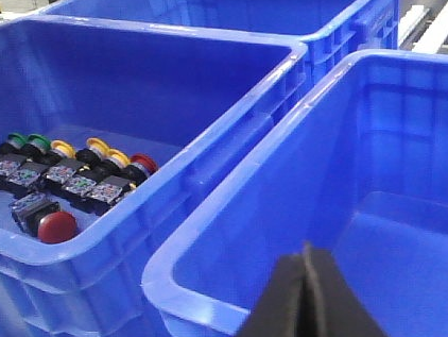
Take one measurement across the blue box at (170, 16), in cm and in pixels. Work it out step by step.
True size: about 48.8 cm
Edges: (48, 14), (397, 21)
Apparent size = sqrt((397 - 48)^2 + (21 - 14)^2) = 349 px
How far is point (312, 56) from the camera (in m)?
0.539
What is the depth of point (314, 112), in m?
0.416
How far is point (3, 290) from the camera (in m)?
0.338
